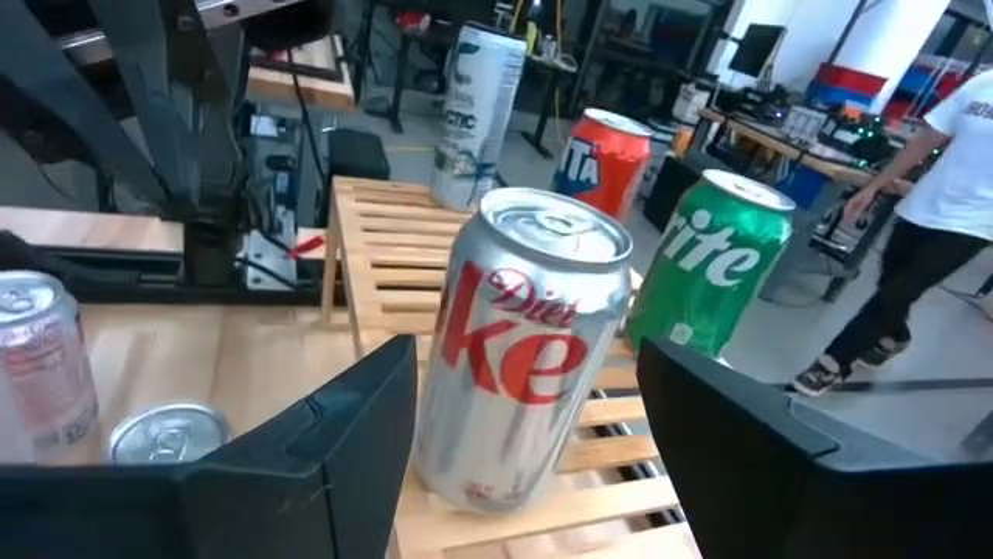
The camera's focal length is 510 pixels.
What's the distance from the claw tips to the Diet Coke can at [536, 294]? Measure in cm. 4.6 cm
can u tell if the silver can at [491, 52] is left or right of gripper left
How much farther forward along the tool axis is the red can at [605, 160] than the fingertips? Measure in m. 0.279 m
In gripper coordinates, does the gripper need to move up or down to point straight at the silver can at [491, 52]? up
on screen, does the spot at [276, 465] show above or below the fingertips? below
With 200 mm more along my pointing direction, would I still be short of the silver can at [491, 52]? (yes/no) yes
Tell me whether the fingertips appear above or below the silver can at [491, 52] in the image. below
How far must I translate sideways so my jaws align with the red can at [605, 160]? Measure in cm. right 6.9 cm
